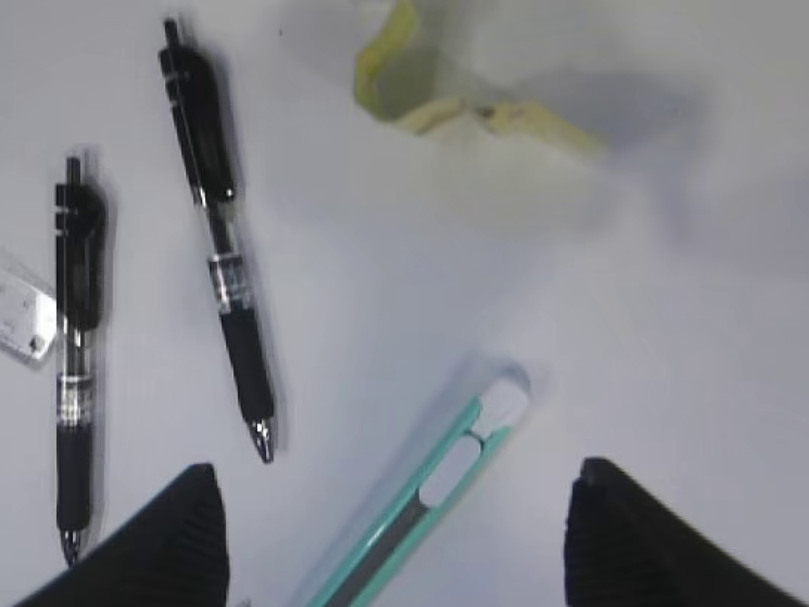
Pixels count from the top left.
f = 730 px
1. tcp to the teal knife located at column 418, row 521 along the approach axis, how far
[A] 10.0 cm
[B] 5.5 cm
[A] 10.0 cm
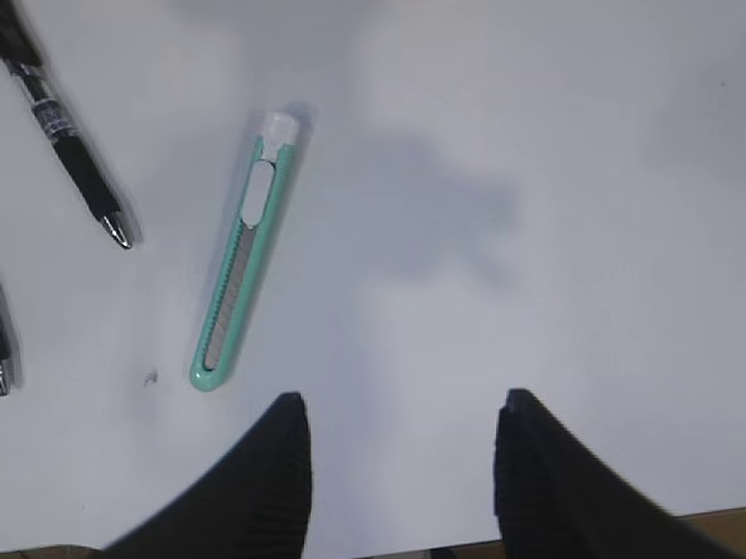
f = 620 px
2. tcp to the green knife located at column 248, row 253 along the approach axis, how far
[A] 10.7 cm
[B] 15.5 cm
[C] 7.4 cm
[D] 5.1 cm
[B] 15.5 cm
